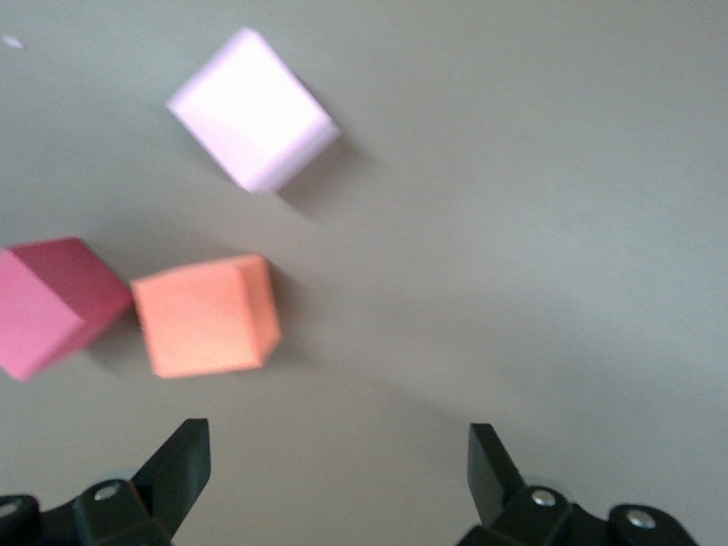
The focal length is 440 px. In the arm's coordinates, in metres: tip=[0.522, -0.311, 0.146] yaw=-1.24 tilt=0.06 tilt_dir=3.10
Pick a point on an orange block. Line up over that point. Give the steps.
Orange block: at (208, 317)
Where the gripper would land: (358, 334)
Offset right in the image ≈ -0.084 m
Offset up in the image ≈ 0.028 m
Image right, in the arm's axes = (cos(yaw), sin(yaw)) = (cos(-1.24), sin(-1.24)) = (0.325, -0.946)
Image up, in the arm's axes = (-sin(yaw), cos(yaw)) = (0.946, 0.325)
Move = offset right * image right + offset up * image up = -0.084 * (0.325, -0.946) + 0.028 * (0.946, 0.325) = (-0.001, 0.089) m
Target = tip + move = (0.522, -0.311) + (-0.001, 0.089) = (0.521, -0.222) m
Distance to move = sqrt((-0.001)^2 + 0.089^2) = 0.089 m
Already lined up (within 0.02 m)? 0.089 >= 0.02, so no
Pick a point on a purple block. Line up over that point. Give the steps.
Purple block: at (246, 108)
Where the gripper would land: (358, 334)
Offset right in the image ≈ -0.053 m
Offset up in the image ≈ 0.142 m
Image right, in the arm's axes = (cos(yaw), sin(yaw)) = (cos(-1.24), sin(-1.24)) = (0.325, -0.946)
Image up, in the arm's axes = (-sin(yaw), cos(yaw)) = (0.946, 0.325)
Move = offset right * image right + offset up * image up = -0.053 * (0.325, -0.946) + 0.142 * (0.946, 0.325) = (0.117, 0.096) m
Target = tip + move = (0.522, -0.311) + (0.117, 0.096) = (0.639, -0.215) m
Distance to move = sqrt(0.117^2 + 0.096^2) = 0.151 m
Already lined up (within 0.02 m)? 0.151 >= 0.02, so no
